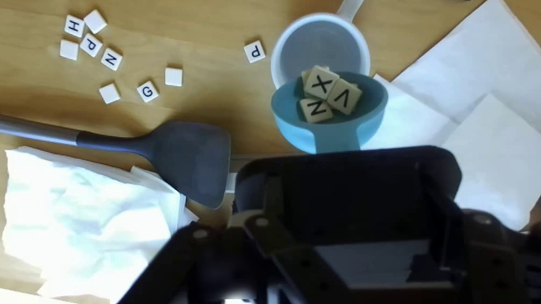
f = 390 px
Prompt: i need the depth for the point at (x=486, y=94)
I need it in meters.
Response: It's 0.41m away.

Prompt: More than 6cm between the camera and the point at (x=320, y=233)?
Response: Yes.

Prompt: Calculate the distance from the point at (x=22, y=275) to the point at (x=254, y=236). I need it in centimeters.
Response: Just about 59cm.

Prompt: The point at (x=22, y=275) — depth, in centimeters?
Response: The camera is 56cm from the point at (x=22, y=275).

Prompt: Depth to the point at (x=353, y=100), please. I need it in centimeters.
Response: Roughly 23cm.

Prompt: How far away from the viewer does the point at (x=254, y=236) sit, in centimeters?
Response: It's 12cm away.

